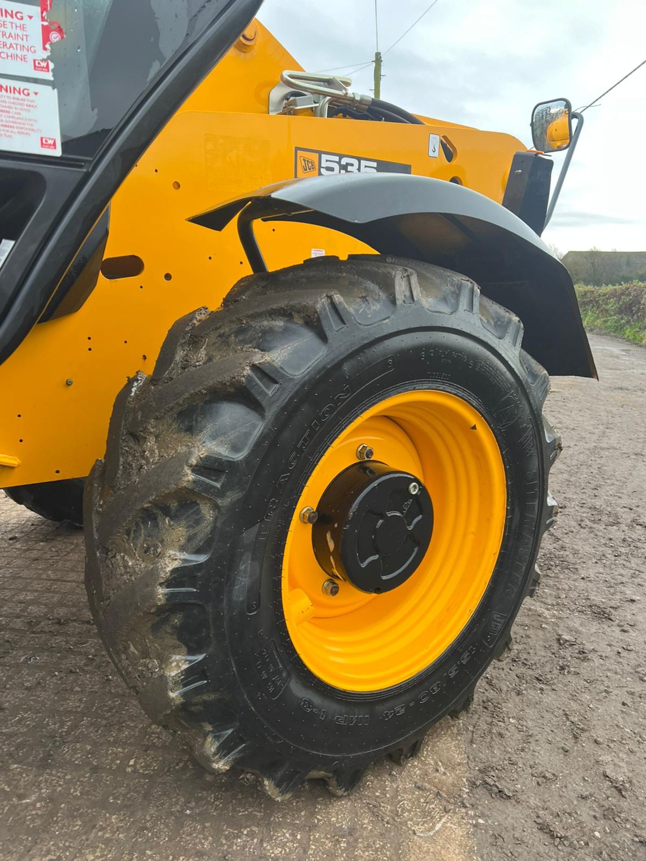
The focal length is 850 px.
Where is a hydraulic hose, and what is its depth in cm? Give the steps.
Pixel: (396, 112)
Edges: (372, 101), (425, 124)
Size in the image = sqrt((425 - 372)**2 + (124 - 101)**2) = 58 px
True size ~ 18.9 cm
Distance from the camera = focal length * true size / size in the image = 850 * 18.9 / 58 = 277.0 cm
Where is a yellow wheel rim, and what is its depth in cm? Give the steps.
Pixel: (444, 568)
Edges: (344, 689), (463, 400)
Size in the image = sqrt((463 - 344)**2 + (689 - 400)**2) = 313 px
True size ~ 70.0 cm
Distance from the camera = focal length * true size / size in the image = 850 * 70.0 / 313 = 190.1 cm
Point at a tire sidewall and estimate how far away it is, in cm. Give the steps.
Pixel: (281, 490)
Edges: (295, 748), (443, 321)
Size in the image = sqrt((443 - 295)**2 + (748 - 321)**2) = 452 px
True size ~ 87.4 cm
Distance from the camera = focal length * true size / size in the image = 850 * 87.4 / 452 = 164.4 cm
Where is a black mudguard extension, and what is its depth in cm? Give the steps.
Pixel: (438, 243)
Edges: (238, 198), (580, 312)
Size in the image = sqrt((580 - 238)**2 + (312 - 198)**2) = 360 px
True size ~ 81.5 cm
Distance from the camera = focal length * true size / size in the image = 850 * 81.5 / 360 = 192.4 cm
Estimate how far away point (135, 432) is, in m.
1.587
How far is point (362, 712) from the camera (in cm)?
173.5
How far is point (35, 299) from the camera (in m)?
1.538
